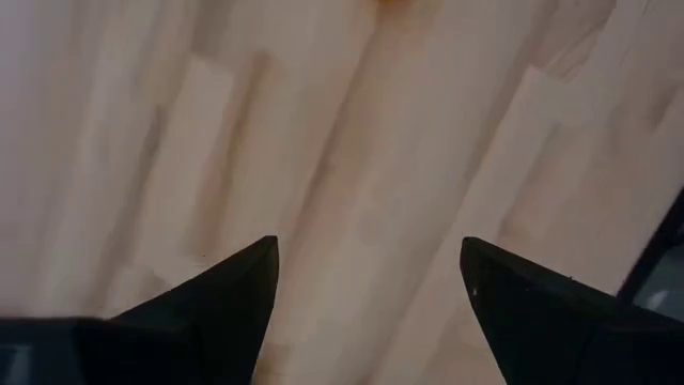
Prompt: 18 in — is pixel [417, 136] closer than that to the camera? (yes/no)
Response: yes

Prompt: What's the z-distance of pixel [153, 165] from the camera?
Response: It's roughly 308 mm from the lens.

